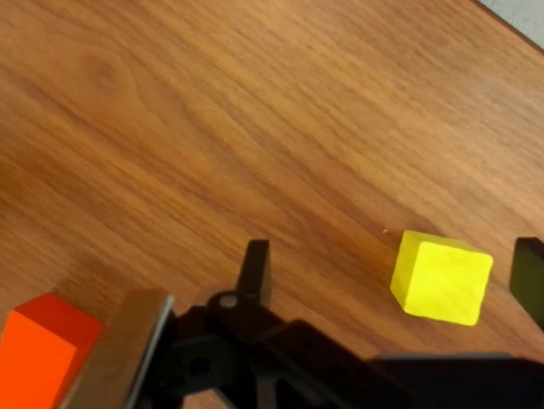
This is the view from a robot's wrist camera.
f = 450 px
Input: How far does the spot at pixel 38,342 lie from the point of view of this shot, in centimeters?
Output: 21.6 centimeters
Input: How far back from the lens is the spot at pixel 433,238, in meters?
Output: 0.197 meters
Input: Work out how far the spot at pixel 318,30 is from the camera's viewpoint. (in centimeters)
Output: 20.9 centimeters
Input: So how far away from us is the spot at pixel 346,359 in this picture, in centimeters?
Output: 8.5 centimeters
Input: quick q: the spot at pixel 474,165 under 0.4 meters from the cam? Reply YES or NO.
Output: YES
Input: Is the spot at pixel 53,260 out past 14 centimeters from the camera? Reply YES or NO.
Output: YES
